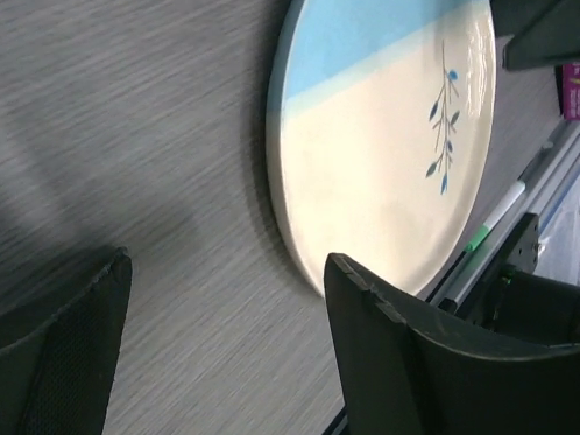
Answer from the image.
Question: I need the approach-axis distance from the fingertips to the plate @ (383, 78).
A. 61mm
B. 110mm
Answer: B

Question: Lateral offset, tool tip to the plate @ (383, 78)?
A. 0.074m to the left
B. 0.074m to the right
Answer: B

